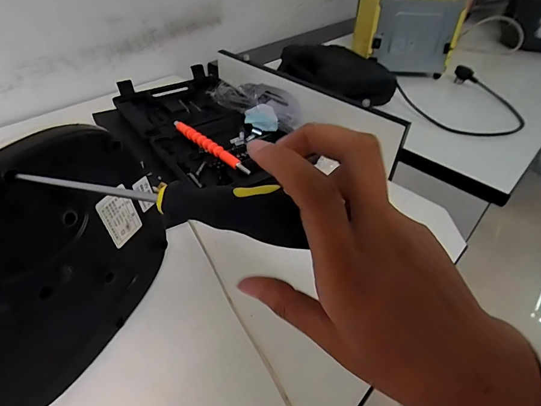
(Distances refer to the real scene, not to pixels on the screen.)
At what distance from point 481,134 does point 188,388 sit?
632mm

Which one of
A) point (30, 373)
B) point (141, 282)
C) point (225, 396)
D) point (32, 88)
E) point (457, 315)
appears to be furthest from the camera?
point (32, 88)

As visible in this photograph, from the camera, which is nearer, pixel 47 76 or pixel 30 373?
pixel 30 373

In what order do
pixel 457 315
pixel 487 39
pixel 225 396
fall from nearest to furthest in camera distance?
pixel 457 315 → pixel 225 396 → pixel 487 39

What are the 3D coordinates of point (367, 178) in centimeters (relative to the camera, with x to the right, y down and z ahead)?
(4.1, -1.0, 14.8)

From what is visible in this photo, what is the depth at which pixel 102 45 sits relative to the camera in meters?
0.67

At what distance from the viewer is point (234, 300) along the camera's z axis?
0.32 meters

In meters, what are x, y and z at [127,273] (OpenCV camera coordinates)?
(-0.134, 0.066, 0.333)

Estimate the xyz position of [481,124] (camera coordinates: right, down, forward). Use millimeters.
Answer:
(488, -182, 816)

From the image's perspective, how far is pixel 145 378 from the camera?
31.6 centimetres

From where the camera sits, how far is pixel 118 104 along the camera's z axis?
0.62 m

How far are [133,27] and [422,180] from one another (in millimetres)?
621

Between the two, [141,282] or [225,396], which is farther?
[141,282]

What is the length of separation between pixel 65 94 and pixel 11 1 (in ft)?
0.52

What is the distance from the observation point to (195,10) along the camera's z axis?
2.519 feet

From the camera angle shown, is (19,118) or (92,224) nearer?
(92,224)

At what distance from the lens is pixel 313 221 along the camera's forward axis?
0.461 feet

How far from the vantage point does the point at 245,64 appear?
2.105 ft

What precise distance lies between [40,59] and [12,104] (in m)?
0.09

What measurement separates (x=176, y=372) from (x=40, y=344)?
11.2 cm

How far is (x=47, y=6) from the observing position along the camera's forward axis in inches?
23.27

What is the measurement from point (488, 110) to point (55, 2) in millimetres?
874

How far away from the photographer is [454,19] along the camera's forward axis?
2.441ft
